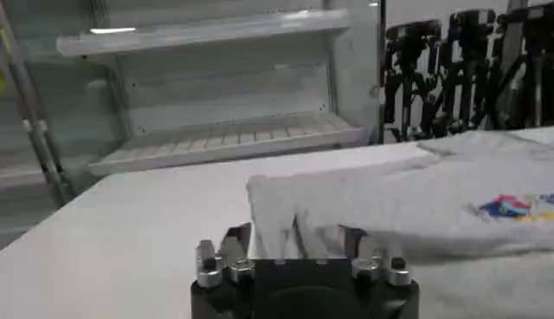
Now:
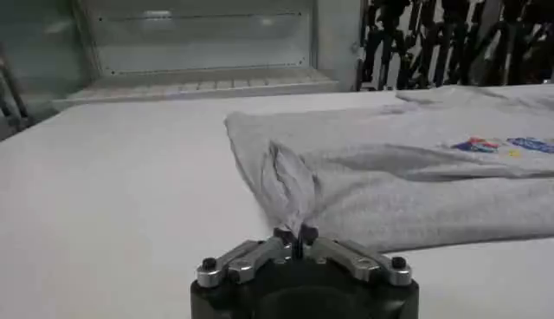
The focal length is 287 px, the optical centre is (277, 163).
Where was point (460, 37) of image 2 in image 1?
[482, 73]
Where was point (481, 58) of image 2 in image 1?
[508, 90]
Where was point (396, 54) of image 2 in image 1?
[418, 96]
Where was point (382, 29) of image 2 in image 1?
[400, 72]
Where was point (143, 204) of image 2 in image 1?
[170, 295]
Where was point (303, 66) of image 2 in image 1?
[324, 112]
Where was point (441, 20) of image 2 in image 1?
[459, 59]
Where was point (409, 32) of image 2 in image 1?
[429, 74]
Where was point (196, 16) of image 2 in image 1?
[220, 75]
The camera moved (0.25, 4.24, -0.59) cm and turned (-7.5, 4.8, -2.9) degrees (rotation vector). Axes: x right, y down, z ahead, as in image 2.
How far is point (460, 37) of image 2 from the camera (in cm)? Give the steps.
In image 1: (482, 73)
Lens distortion: small
Corrected for the turn = (482, 73) rotated by (7.5, -4.8, 2.9) degrees = (461, 46)
Disparity in y = 46 - 37 = 9 px, too small to triangulate
Estimated depth ≈ 114.9 cm
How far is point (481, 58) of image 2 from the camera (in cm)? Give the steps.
In image 1: (508, 90)
Lens distortion: small
Corrected for the turn = (508, 90) rotated by (7.5, -4.8, 2.9) degrees = (483, 66)
Disparity in y = 66 - 58 = 8 px, too small to triangulate
Estimated depth ≈ 129.3 cm
